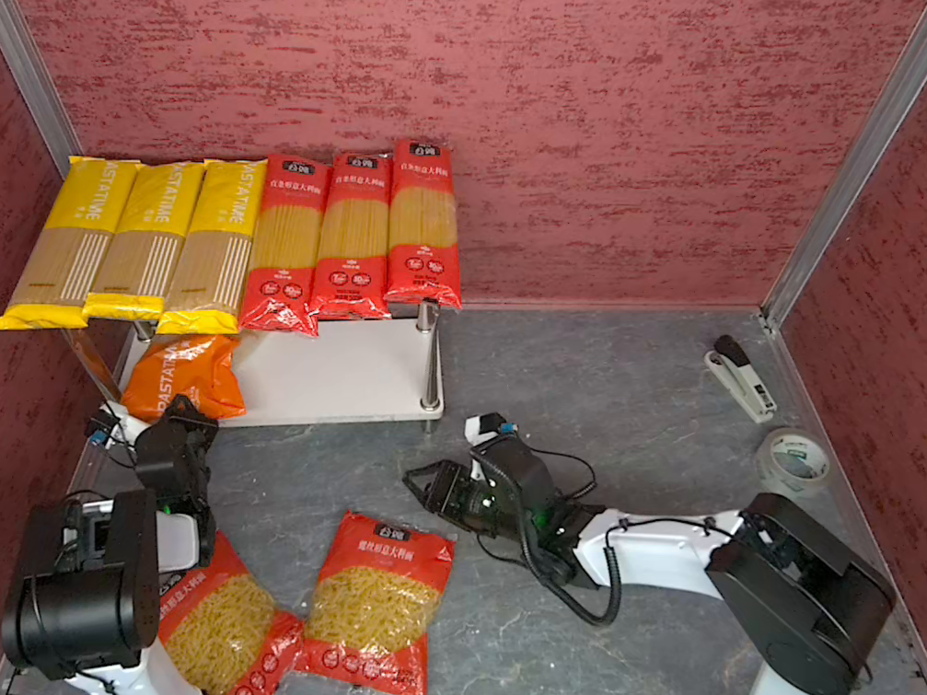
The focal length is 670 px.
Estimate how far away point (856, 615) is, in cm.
48.6
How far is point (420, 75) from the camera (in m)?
0.917
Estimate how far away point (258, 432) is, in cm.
105.8
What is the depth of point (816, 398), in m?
1.159
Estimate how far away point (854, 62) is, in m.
0.918
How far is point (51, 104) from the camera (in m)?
0.937
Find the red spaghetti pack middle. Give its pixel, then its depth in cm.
(353, 260), 75.8 cm
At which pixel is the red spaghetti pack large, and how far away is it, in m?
(288, 225), 0.800 m
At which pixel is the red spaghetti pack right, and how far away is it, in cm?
(422, 269), 75.6 cm
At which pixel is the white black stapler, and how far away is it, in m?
(741, 380), 1.093 m
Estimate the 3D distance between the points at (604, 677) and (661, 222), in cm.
71.1
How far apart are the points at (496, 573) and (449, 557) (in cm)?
7.2
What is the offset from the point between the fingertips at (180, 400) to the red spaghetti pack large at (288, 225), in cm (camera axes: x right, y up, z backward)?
18.4, 21.6, 14.6
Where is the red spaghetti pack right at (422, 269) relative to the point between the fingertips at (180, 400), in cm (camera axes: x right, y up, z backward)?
34.5, 15.8, 19.1
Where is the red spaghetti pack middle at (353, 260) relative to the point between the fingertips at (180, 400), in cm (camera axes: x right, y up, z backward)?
26.7, 16.9, 18.8
